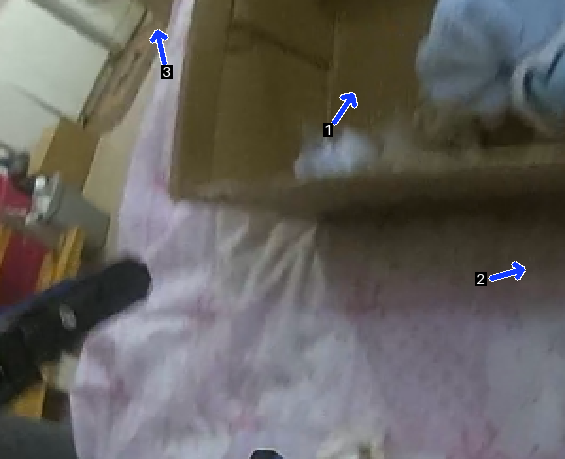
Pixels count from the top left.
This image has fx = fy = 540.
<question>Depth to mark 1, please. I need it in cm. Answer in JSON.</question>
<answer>{"result_cm": 30.8}</answer>
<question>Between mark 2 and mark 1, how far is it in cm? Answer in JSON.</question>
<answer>{"result_cm": 15.4}</answer>
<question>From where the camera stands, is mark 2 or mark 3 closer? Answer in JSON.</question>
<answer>{"result": "mark 2"}</answer>
